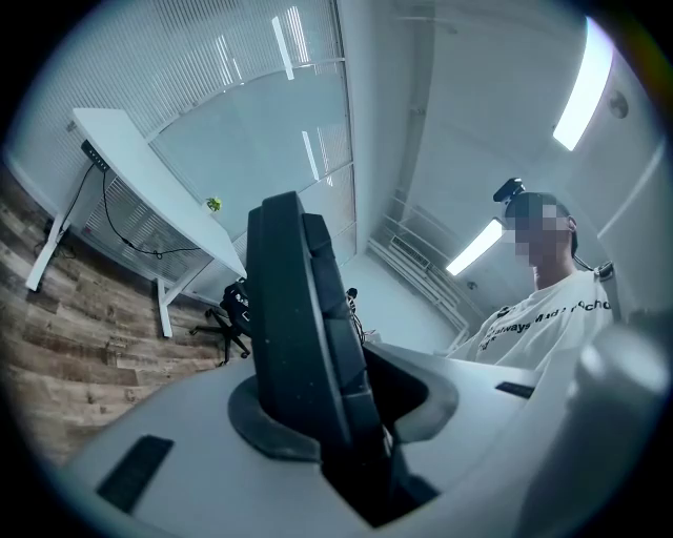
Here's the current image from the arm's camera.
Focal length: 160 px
Input: How far does the spot at pixel (x=387, y=130) sit from the spot at pixel (x=200, y=342) (m)?
Output: 2.87 metres
Input: How far does the spot at pixel (x=387, y=130) lie from the point of view of this shot (m)?
Output: 1.47 metres
Input: what is distance of the spot at pixel (x=457, y=334) to the camera
Measure in m.
Output: 2.82 metres
Input: How far back from the lens is the spot at pixel (x=245, y=206) (m)?
Output: 1.19 metres
